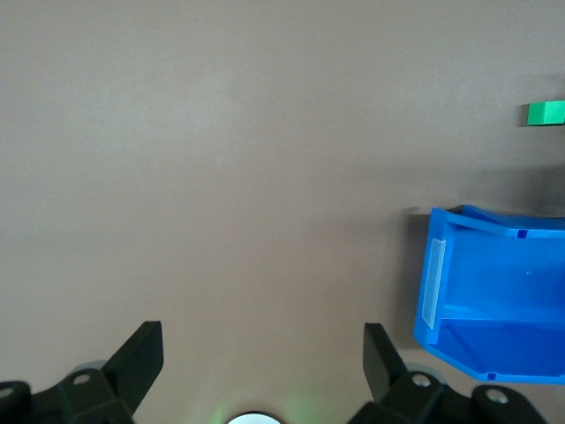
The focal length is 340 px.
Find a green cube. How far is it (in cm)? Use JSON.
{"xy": [545, 114], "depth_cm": 52.2}
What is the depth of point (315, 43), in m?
0.539
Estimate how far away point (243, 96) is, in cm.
56.0
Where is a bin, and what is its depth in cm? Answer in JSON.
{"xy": [437, 283], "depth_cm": 55.0}
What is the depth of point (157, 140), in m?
0.579
